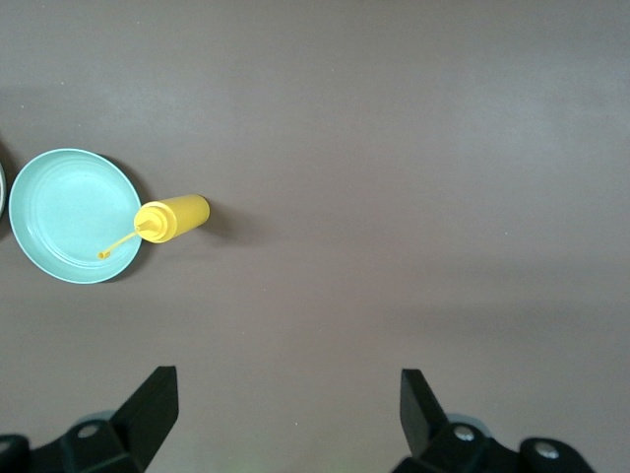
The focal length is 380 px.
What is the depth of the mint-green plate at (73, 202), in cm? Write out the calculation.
Actual size ≈ 19.6 cm
Edge pixels: (74, 149), (74, 282)
Size in the image = 282 - 149 = 133 px
Depth = focal length × actual size / size in the image = 380 × 19.6 / 133 = 56.0 cm
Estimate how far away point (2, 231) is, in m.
0.582
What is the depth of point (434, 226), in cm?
55.8
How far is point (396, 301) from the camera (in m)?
0.580
